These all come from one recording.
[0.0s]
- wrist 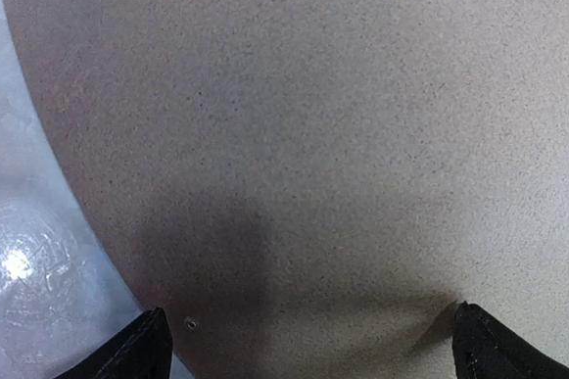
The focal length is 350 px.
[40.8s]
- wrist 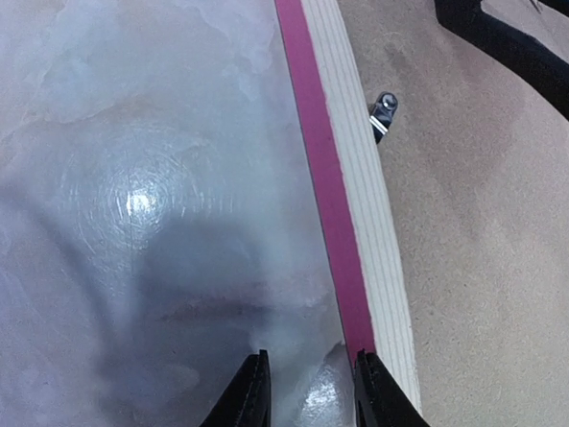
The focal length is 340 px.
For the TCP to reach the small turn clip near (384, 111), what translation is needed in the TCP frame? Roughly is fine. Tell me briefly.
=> It's 29 millimeters right, 62 millimeters up and 67 millimeters forward.
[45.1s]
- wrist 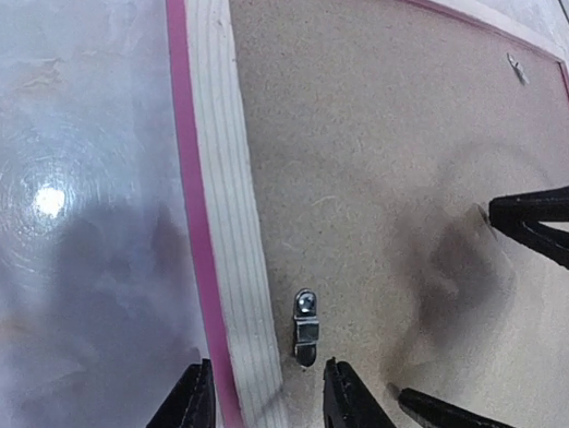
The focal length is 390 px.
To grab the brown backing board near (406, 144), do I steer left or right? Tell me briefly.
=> Easy: right.
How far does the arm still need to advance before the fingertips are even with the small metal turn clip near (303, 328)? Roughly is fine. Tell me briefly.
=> Around 19 millimeters to go.
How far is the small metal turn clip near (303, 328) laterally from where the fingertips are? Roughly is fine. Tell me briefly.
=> Just about 11 millimeters right.
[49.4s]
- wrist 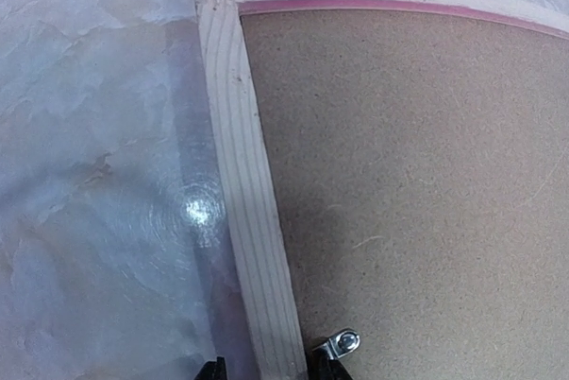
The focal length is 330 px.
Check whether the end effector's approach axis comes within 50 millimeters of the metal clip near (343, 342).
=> Yep.
